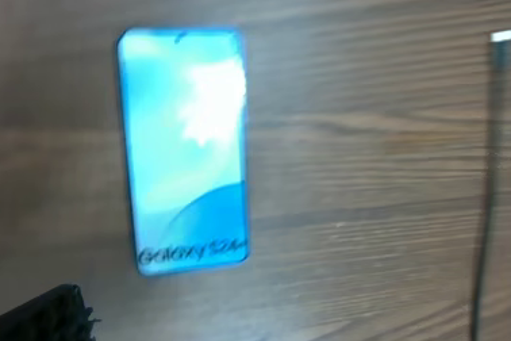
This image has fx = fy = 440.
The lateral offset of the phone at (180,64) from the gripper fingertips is 77 millimetres left.
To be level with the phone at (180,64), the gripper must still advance 208 millimetres.
